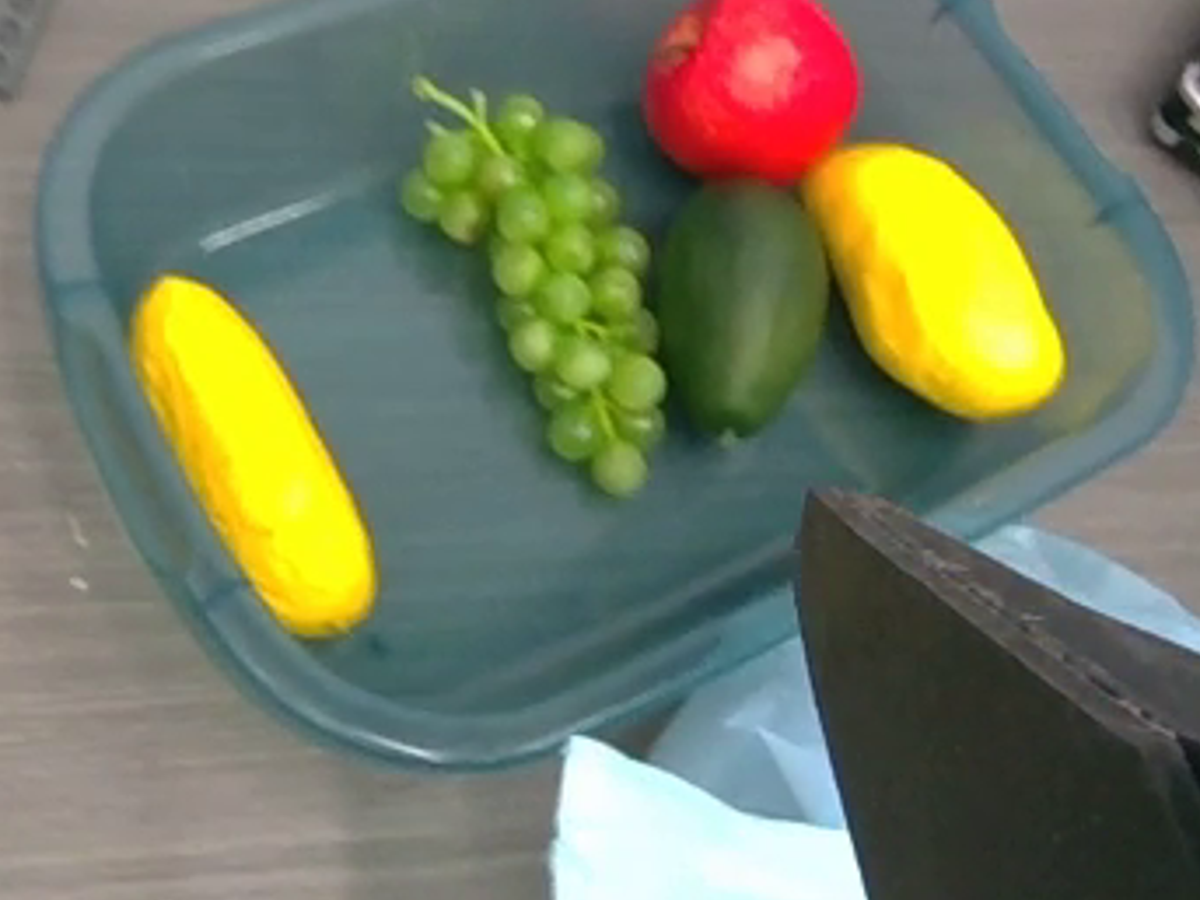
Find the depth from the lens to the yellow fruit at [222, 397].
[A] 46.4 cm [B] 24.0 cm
A
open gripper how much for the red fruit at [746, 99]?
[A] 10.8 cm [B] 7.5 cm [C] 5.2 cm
B
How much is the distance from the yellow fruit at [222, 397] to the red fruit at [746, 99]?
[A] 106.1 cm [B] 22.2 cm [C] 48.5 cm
B
